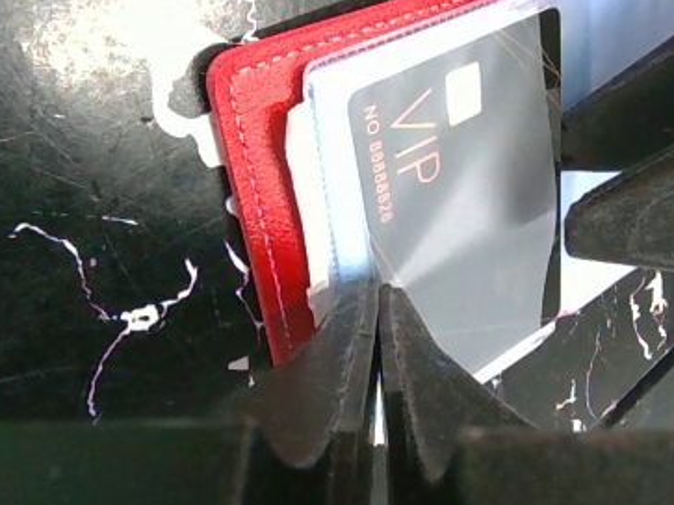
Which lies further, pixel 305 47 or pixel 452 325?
pixel 452 325

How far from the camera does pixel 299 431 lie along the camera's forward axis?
0.076m

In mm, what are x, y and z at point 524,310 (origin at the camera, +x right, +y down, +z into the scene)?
(47, 15, 182)

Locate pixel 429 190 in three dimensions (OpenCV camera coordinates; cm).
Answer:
(1.9, -1.3, 14.7)

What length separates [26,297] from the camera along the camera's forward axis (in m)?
0.116

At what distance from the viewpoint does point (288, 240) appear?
0.136 meters

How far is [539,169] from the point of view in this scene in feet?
0.535

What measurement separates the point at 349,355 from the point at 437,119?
0.059 metres

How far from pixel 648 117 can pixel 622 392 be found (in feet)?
0.472

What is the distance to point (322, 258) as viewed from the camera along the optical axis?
0.461ft

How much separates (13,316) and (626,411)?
0.245 metres

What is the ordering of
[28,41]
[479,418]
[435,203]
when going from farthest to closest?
[435,203]
[28,41]
[479,418]

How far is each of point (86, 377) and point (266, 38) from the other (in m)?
0.066

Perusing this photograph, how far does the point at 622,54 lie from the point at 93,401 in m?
0.139

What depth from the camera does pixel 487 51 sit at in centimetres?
14.2

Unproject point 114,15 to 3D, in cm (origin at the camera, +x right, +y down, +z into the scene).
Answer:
(-3.2, -3.5, 10.6)

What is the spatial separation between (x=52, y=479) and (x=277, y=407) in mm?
51

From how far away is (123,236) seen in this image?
122mm

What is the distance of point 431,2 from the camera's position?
13.5 centimetres

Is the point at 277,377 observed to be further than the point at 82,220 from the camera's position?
No

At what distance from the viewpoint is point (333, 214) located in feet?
0.445

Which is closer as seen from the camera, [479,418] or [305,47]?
[479,418]

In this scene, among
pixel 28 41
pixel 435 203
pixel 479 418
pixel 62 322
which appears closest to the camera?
pixel 479 418
